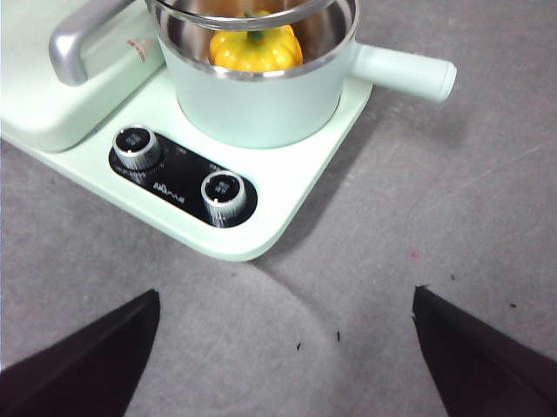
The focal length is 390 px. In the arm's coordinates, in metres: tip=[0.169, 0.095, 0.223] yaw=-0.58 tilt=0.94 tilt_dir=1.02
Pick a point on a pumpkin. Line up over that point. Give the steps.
Pumpkin: pixel (257, 48)
Going straight down, the gripper lands at: (291, 393)
Offset right in the image ≈ -0.028 m
Offset up in the image ≈ 0.246 m
Image right, in the arm's axes = (cos(yaw), sin(yaw)) = (cos(-0.58), sin(-0.58)) = (0.836, -0.548)
Image up, in the arm's axes = (-sin(yaw), cos(yaw)) = (0.548, 0.836)
Move = offset right × image right + offset up × image up = -0.028 × (0.836, -0.548) + 0.246 × (0.548, 0.836) = (0.111, 0.221) m
Target = tip + move = (0.169, 0.095) + (0.111, 0.221) = (0.280, 0.316) m
Distance to move = √(0.111² + 0.221²) = 0.247 m
Lined up already (within 0.02 m)? 0.247 ≥ 0.02, so no
